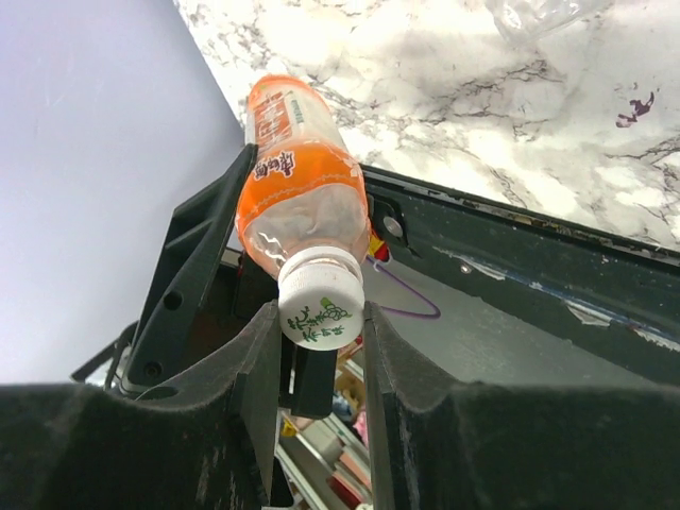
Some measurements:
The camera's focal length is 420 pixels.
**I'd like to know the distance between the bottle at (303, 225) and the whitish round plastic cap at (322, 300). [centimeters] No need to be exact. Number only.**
4

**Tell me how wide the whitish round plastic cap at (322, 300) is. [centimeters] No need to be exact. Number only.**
3

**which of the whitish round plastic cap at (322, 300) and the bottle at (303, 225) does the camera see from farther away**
bottle

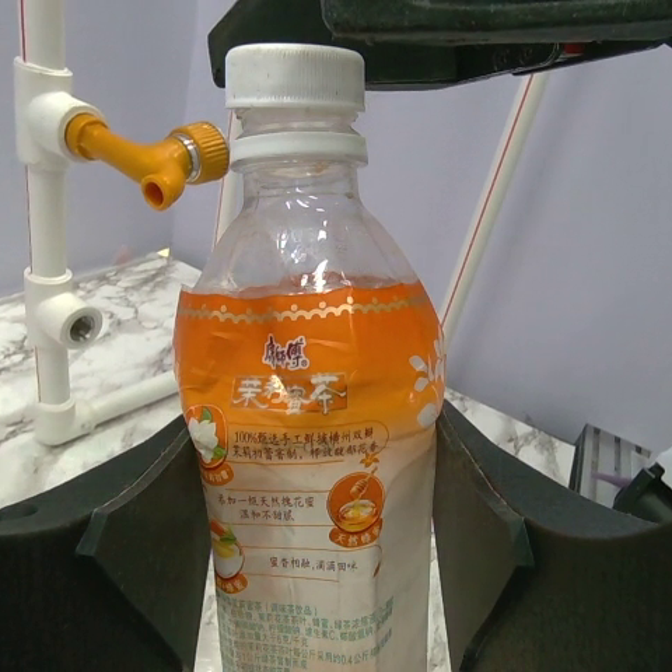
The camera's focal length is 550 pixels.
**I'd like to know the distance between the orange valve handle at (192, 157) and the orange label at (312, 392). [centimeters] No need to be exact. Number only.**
29

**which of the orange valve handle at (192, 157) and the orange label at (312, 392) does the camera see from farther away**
orange valve handle

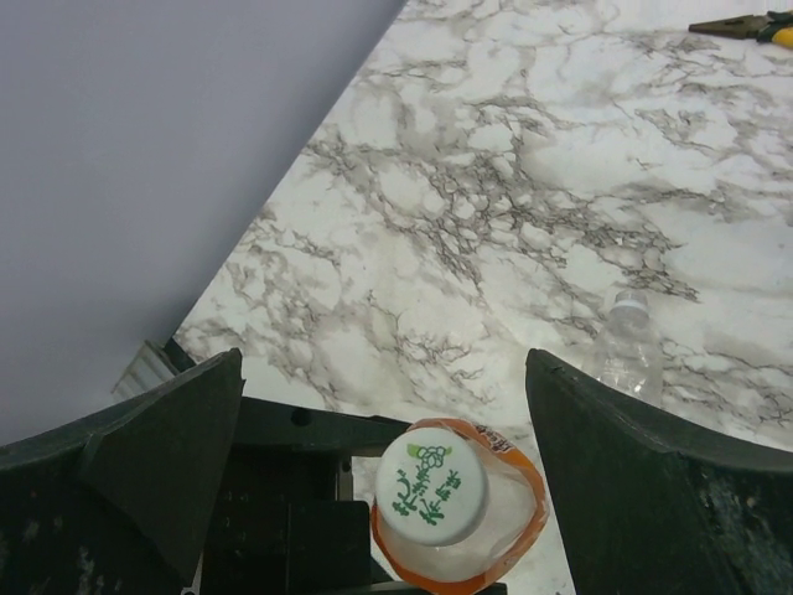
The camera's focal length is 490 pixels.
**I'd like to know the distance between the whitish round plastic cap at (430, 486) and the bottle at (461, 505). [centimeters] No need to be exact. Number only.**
1

